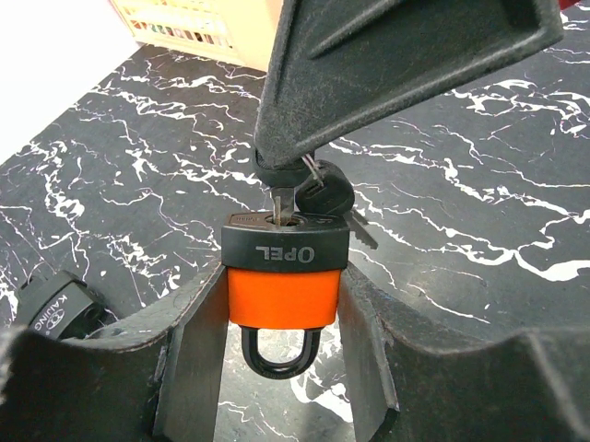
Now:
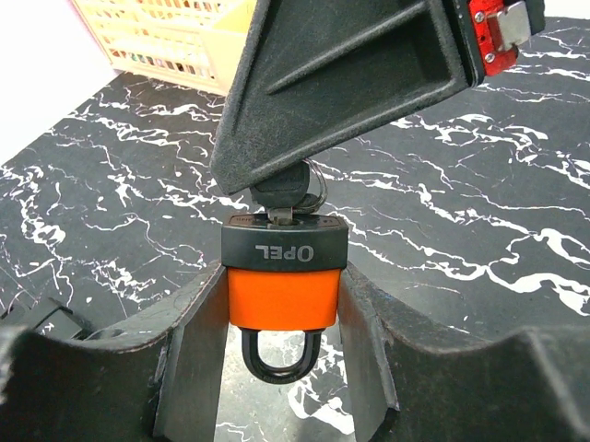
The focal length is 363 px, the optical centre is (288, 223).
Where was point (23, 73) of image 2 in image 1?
[47, 47]
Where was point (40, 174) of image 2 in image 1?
[63, 149]
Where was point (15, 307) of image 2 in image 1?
[34, 278]
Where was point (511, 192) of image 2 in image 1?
[550, 168]
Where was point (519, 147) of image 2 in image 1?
[565, 117]
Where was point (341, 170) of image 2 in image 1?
[360, 144]
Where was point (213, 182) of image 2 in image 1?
[227, 156]
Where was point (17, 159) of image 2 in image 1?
[43, 135]
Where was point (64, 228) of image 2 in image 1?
[83, 202]
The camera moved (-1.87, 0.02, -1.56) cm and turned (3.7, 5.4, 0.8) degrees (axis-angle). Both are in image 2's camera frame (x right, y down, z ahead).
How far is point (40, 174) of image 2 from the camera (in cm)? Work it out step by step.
Match in image 1: (63, 149)
Lens distortion: small
Without the rotation = (63, 149) rotated by (-3.7, -5.4, -0.8) degrees = (15, 173)
Shift in x = 15 - 40 = -25 px
Pixels from centre = 15 - 288 = -273 px
Depth = (focal length * move right - pixels from centre * move ahead) / shift = (363 * (-1.87) - (-273) * (-1.56)) / (-25) = (-678.81 - 425.88) / (-25) = -1104.69 / (-25) = 44.2 cm
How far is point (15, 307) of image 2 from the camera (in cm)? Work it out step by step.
Match in image 1: (34, 278)
Lens distortion: small
Without the rotation = (34, 278) rotated by (-3.7, -5.4, -0.8) degrees = (-24, 312)
Shift in x = -24 - 15 = -39 px
Pixels from centre = -24 - 288 = -312 px
Depth = (focal length * move right - pixels from centre * move ahead) / shift = (363 * (-1.87) - (-312) * (-1.56)) / (-39) = (-678.81 - 486.72) / (-39) = -1165.53 / (-39) = 29.9 cm
